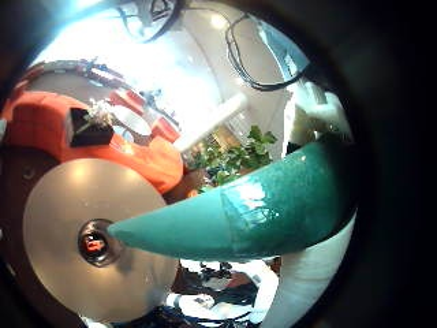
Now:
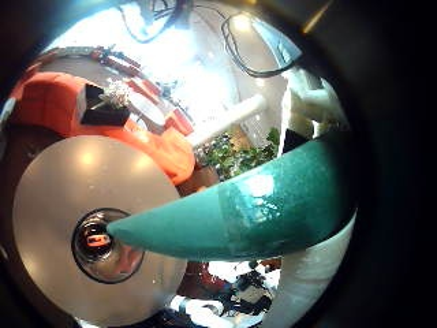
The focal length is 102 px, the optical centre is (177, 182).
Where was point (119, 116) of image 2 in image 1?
[104, 138]
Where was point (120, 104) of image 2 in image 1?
[104, 123]
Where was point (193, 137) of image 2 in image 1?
[180, 142]
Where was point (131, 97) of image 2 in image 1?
[116, 111]
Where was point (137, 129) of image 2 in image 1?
[123, 143]
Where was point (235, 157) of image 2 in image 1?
[221, 158]
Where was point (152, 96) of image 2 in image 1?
[137, 107]
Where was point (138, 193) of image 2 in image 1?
[126, 204]
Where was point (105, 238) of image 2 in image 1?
[101, 243]
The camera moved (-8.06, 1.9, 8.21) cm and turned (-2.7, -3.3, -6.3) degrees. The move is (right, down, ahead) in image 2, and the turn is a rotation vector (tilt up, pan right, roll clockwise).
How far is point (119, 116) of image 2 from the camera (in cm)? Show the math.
Match in image 1: (104, 138)
Lens distortion: too large to triangulate
Depth ≈ 63.1 cm
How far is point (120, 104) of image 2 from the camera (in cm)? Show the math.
Match in image 1: (104, 123)
Lens distortion: too large to triangulate
Depth ≈ 66.5 cm
